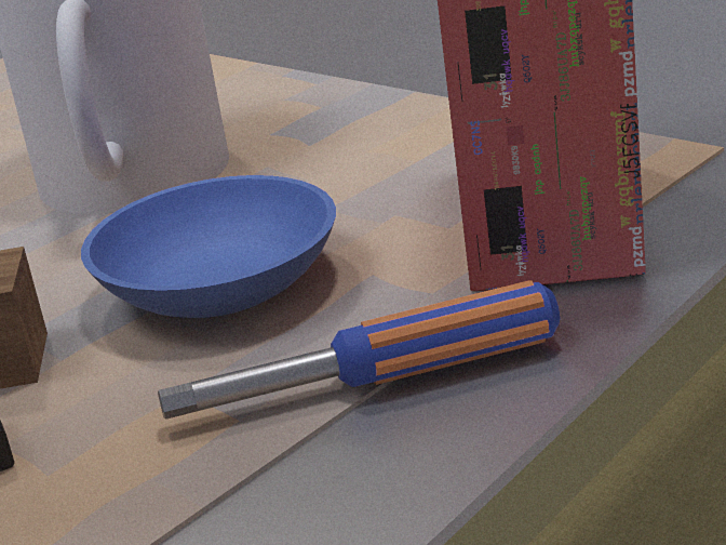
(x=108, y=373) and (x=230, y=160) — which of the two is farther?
(x=230, y=160)

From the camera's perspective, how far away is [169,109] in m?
0.54

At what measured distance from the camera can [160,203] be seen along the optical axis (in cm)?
50.2

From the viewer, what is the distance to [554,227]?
0.44 metres

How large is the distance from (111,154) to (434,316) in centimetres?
18.1

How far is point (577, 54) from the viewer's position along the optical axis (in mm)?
414

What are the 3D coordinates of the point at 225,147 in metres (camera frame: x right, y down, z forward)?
(-0.058, -0.052, 0.581)

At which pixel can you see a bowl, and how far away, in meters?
(211, 244), 0.501 meters

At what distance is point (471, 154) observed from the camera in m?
0.43

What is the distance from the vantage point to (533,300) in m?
0.41

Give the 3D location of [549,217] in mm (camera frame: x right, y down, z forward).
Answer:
(59, -17, 439)

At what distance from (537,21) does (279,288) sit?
4.66 inches

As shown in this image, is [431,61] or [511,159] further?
[431,61]

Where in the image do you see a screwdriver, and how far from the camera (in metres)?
(390,347), 0.401 metres

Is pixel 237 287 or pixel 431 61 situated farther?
pixel 431 61

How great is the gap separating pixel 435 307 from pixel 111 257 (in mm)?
130

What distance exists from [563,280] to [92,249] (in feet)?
0.52

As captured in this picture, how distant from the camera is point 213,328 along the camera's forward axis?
455 mm

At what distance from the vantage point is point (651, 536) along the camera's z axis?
57.46 inches
